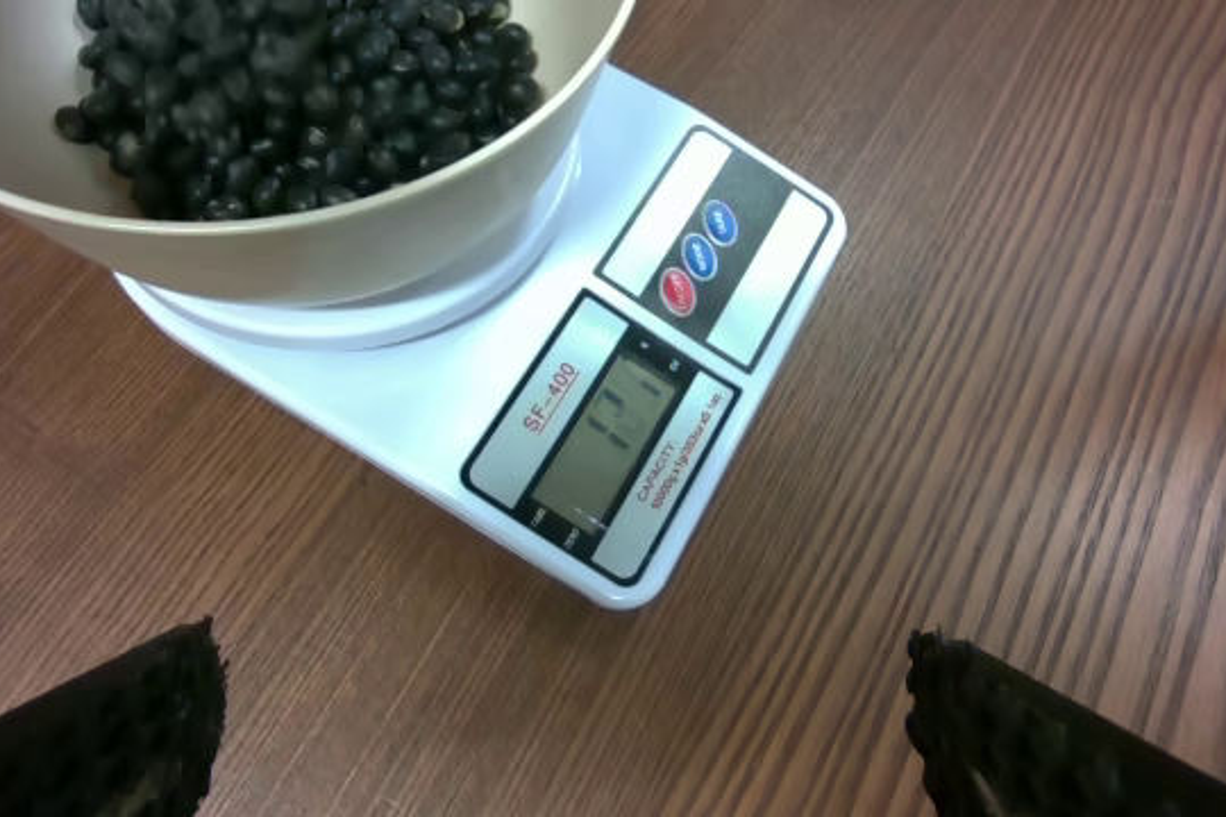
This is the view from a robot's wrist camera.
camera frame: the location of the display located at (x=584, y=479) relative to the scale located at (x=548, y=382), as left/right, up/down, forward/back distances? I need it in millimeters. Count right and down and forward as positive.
[10, 27, -5]
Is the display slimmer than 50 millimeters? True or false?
true
